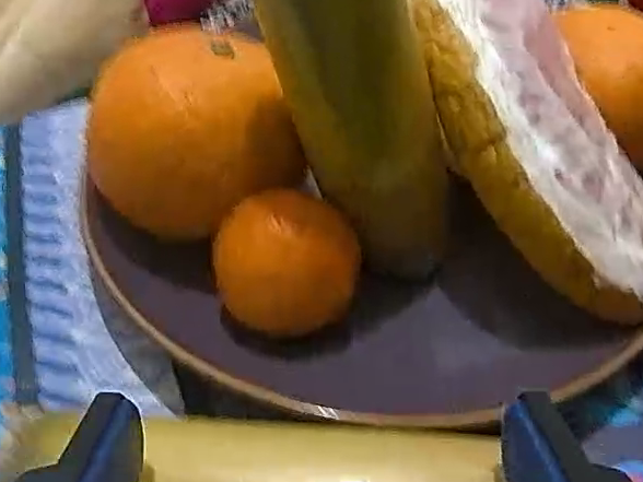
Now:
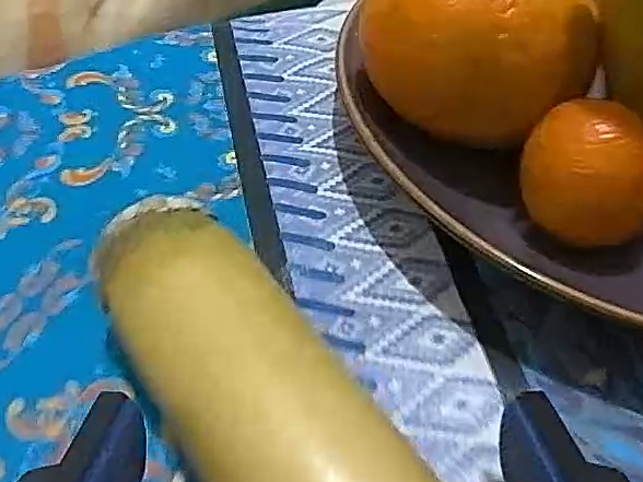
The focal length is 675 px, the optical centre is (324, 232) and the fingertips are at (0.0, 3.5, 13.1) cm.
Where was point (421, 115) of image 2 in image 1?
[138, 217]
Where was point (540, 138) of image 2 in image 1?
[221, 237]
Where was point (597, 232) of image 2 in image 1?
[283, 322]
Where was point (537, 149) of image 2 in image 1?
[219, 248]
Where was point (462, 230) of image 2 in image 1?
[152, 329]
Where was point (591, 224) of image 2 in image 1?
[274, 316]
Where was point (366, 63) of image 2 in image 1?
[91, 172]
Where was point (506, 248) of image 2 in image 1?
[194, 344]
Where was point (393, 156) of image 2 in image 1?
[108, 260]
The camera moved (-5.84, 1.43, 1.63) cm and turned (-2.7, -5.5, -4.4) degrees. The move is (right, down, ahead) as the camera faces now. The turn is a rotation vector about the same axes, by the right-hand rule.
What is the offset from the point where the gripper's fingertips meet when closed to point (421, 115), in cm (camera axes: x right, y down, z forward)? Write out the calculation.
In image 1: (138, 217)
Lens distortion: small
Corrected for the turn = (138, 217) rotated by (2.7, 5.5, 4.4) degrees = (209, 174)
Parallax in x = 209 - 421 = -212 px
Pixels from centre = 209 - 324 = -115 px
Depth = (focal length * move right - pixels from centre * move ahead) / parallax = (675 * (-5.84) - (-115) * 1.63) / (-212) = (-3942 - (-187.45)) / (-212) = -3754.55 / (-212) = 17.7 cm
Right of the camera = (x - centre x) * depth / focal length = (421 - 324) * 17.7 / 675 = 2.5 cm
Down from the camera = (y - centre y) * depth / focal length = (115 - 232) * 17.7 / 675 = -3.1 cm
Offset = (right, down, depth) - fingertips = (2.5, -3.1, 17.7) - (0.0, 3.5, 13.1) = (2.5, -6.6, 4.6) cm
Would closing now pinch that exact spot? no
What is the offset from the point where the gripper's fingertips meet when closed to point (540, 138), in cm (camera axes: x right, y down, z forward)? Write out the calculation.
In image 1: (221, 237)
Lens distortion: small
Corrected for the turn = (221, 237) rotated by (2.7, 5.5, 4.4) degrees = (288, 200)
Parallax in x = 288 - 540 = -252 px
Pixels from centre = 288 - 324 = -36 px
Depth = (focal length * move right - pixels from centre * move ahead) / parallax = (675 * (-5.84) - (-36) * 1.63) / (-252) = (-3942 - (-58.68)) / (-252) = -3883.32 / (-252) = 15.4 cm
Right of the camera: about 5.2 cm
Down from the camera: about -2.2 cm
Offset = (right, down, depth) - fingertips = (5.2, -2.2, 15.4) - (0.0, 3.5, 13.1) = (5.2, -5.7, 2.3) cm
Would closing now pinch that exact spot? no
